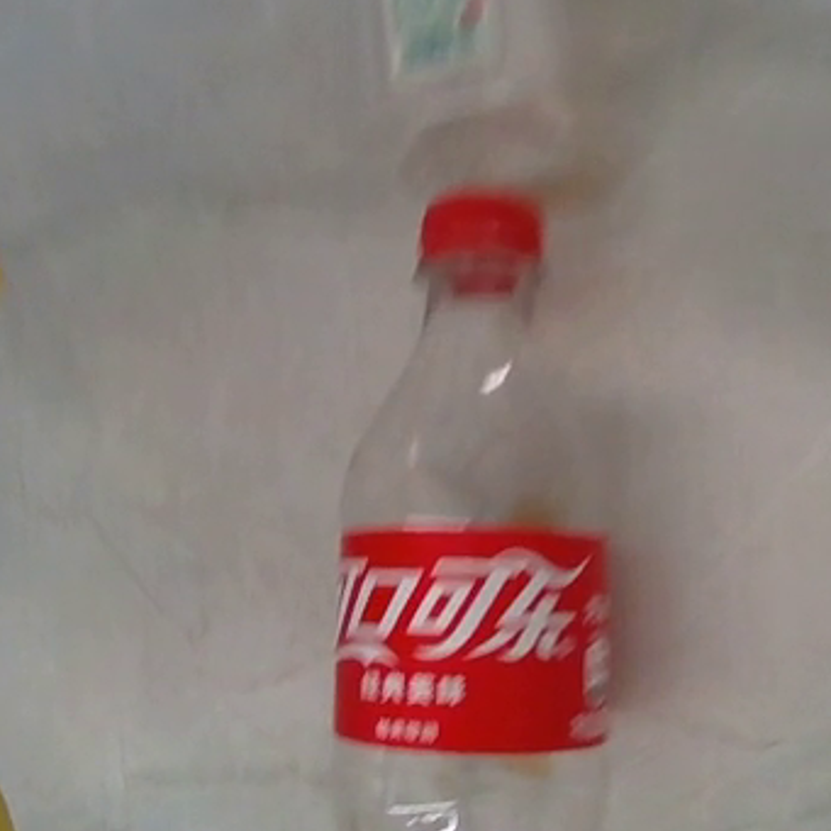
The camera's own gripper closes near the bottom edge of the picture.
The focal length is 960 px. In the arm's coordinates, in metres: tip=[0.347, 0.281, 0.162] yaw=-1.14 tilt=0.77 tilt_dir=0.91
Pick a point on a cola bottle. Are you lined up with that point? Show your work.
Cola bottle: pixel (473, 659)
Spot straight below the gripper: (743, 734)
Gap right in the picture ≈ -0.041 m
Gap up in the picture ≈ 0.018 m
Picture right, in the arm's axes = (cos(yaw), sin(yaw)) = (cos(-1.14), sin(-1.14)) = (0.418, -0.909)
Picture up, in the arm's axes = (-sin(yaw), cos(yaw)) = (0.909, 0.418)
Move = gap right · picture right + gap up · picture up = -0.041 · (0.418, -0.909) + 0.018 · (0.909, 0.418) = (-0.001, 0.045) m
Target = tip + move = (0.347, 0.281) + (-0.001, 0.045) = (0.346, 0.326) m
Length of the move = √((-0.001)² + 0.045²) = 0.045 m
Lined up (within 0.02 m)? 0.045 ≥ 0.02, so no
